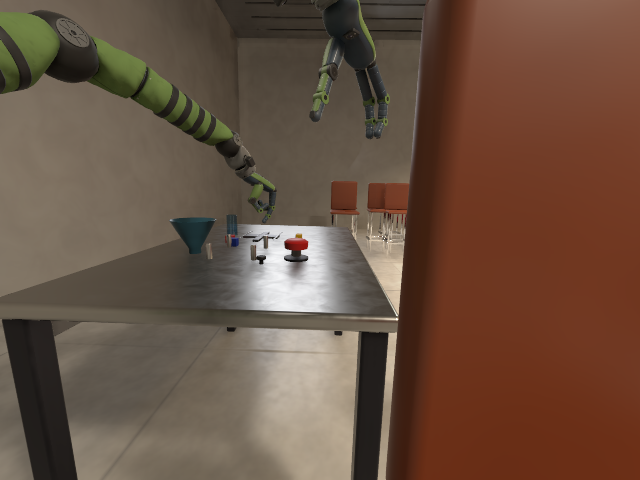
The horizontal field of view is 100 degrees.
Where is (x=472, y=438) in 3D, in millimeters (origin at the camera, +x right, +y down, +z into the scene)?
(122, 159, 218)

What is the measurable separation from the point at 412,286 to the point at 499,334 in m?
0.071

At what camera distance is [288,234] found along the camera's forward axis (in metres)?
1.543

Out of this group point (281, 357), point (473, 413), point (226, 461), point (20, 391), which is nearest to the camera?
point (473, 413)

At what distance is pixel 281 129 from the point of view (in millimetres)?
7236

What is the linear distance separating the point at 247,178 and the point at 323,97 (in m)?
0.510

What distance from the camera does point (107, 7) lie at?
2880 millimetres

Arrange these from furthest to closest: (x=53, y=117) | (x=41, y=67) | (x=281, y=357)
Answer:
(x=53, y=117) > (x=281, y=357) > (x=41, y=67)

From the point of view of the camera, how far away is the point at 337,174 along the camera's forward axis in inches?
291.65

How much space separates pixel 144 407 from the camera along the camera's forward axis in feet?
4.294

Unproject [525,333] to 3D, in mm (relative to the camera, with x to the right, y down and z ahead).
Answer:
(152, 69, 200)

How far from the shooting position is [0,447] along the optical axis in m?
1.094

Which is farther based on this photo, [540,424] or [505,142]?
[540,424]

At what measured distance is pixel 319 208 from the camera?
758.7cm

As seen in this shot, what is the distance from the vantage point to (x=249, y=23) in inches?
246.39

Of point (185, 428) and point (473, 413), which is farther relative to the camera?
point (185, 428)

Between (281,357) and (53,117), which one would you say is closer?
(281,357)

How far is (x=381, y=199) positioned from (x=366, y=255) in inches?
40.26

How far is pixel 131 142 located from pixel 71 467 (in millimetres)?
3525

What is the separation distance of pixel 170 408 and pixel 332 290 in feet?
3.893

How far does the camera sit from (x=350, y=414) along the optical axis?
1.298 m

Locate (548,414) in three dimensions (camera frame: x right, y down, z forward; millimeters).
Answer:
(179, 136, 212)

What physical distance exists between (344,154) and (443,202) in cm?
750.0
